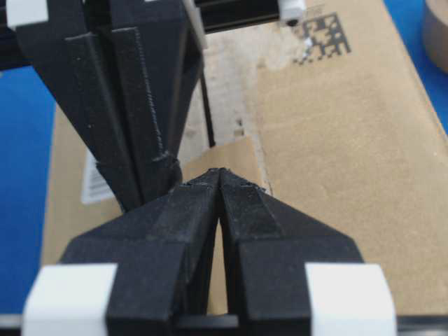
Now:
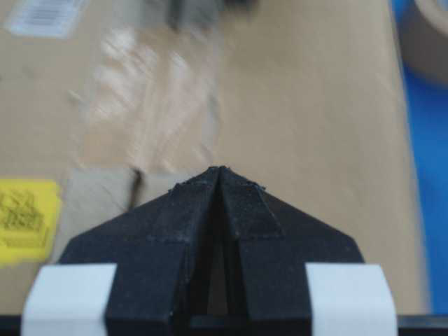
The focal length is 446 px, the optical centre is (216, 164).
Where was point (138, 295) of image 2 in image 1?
on the gripper
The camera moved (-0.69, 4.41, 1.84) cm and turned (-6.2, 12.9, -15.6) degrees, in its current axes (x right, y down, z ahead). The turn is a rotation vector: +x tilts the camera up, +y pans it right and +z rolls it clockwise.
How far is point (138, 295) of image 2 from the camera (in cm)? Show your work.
Match in image 1: it moves with the camera, so can't triangulate
Estimated depth ≈ 6.3 cm
